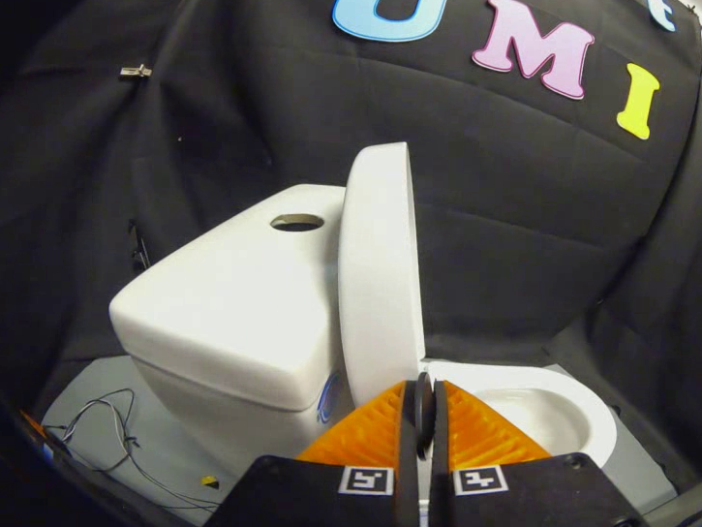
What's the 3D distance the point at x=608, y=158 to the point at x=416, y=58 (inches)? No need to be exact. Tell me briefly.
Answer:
Taking depth into account, the point at x=608, y=158 and the point at x=416, y=58 are 26 in apart.
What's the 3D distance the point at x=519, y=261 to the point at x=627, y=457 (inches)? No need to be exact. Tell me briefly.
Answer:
Taking depth into account, the point at x=519, y=261 and the point at x=627, y=457 are 36 in apart.
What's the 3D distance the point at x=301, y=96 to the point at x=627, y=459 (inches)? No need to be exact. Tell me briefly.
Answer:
Taking depth into account, the point at x=301, y=96 and the point at x=627, y=459 are 62 in apart.
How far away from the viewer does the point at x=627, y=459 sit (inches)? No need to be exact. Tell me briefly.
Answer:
The camera is separated from the point at x=627, y=459 by 21 in.
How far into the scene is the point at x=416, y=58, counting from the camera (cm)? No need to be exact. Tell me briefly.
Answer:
The point at x=416, y=58 lies at roughly 60 cm from the camera.
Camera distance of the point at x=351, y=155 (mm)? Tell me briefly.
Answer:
The z-distance from the camera to the point at x=351, y=155 is 732 mm.
